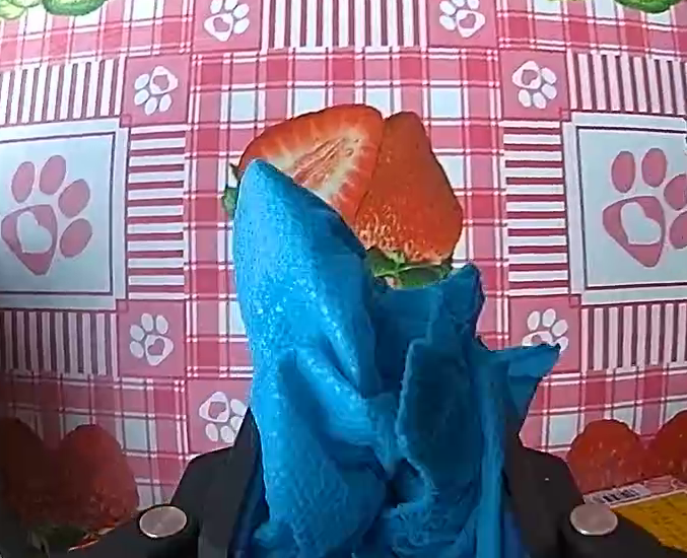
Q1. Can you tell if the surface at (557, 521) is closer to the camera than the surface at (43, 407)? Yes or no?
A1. yes

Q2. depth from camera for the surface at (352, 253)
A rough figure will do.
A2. About 9 centimetres.

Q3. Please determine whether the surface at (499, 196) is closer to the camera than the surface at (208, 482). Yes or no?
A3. no

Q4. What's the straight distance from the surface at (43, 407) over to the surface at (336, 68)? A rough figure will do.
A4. They're about 18 centimetres apart.

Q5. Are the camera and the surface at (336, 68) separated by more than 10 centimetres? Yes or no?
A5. yes

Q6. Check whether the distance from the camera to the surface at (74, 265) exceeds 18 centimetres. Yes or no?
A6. yes

